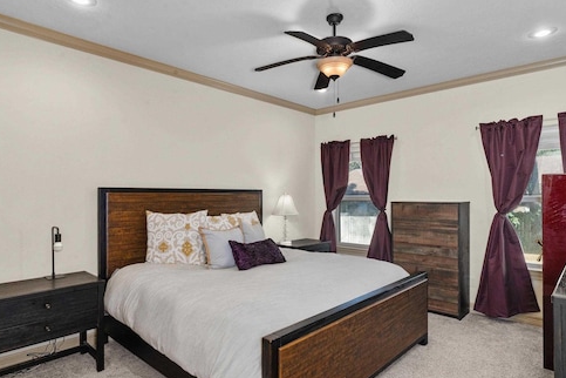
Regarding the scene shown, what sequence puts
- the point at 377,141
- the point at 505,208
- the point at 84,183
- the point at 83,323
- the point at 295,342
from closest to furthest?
1. the point at 295,342
2. the point at 83,323
3. the point at 84,183
4. the point at 505,208
5. the point at 377,141

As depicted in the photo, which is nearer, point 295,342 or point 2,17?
point 295,342

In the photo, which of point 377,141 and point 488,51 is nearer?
point 488,51

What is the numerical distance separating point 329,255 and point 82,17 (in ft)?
9.30

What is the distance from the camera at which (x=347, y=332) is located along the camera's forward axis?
2.16 metres

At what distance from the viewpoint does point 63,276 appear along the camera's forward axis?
2807 millimetres

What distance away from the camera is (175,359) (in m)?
2.13

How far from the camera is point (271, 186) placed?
4849 millimetres

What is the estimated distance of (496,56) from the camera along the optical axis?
3.52 meters

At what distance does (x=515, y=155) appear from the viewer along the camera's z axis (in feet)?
12.4

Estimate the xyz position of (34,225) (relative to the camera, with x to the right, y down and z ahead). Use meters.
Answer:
(-1.95, 0.29, 2.78)

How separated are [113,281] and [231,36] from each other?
2.27 meters

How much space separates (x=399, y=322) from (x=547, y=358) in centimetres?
111

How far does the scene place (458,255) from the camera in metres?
3.85

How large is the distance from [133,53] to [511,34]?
328 centimetres

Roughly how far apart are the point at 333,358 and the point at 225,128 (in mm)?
2944

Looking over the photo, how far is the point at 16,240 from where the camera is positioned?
2.69 metres

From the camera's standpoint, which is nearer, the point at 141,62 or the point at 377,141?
the point at 141,62

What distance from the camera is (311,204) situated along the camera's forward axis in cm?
550

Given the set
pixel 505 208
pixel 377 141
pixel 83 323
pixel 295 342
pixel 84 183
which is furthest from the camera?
pixel 377 141

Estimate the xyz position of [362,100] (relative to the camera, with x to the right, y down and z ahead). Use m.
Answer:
(1.07, -1.19, 4.95)

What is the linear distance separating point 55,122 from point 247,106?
7.31ft

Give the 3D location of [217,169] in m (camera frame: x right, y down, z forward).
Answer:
(-0.76, -0.22, 4.17)
